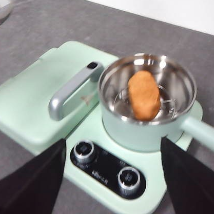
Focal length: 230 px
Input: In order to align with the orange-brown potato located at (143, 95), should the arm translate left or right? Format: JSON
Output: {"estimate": "right"}
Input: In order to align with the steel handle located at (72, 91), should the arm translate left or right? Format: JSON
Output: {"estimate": "left"}
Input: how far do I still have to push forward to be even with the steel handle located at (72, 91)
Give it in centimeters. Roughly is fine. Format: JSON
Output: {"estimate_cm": 26}
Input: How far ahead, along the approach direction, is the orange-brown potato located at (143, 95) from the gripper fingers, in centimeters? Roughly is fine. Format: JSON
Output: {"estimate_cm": 23}
